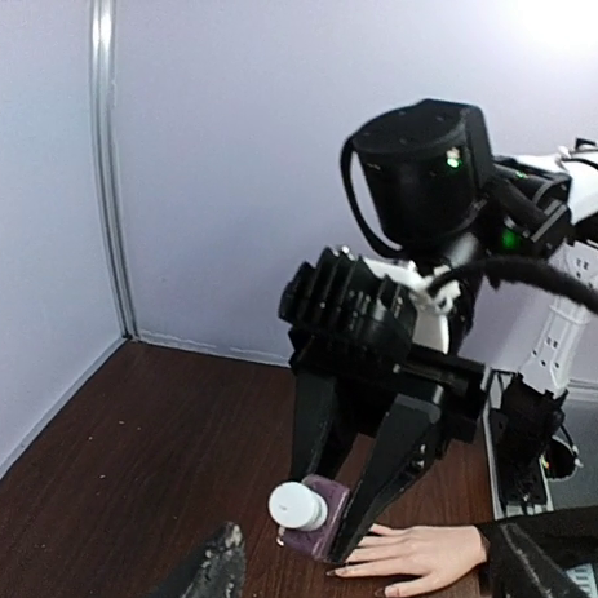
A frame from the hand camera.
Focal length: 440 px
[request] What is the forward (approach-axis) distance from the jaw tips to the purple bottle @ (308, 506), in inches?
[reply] 1.4in
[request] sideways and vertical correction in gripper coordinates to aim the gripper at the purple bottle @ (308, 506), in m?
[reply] Left 0.020m; down 0.025m
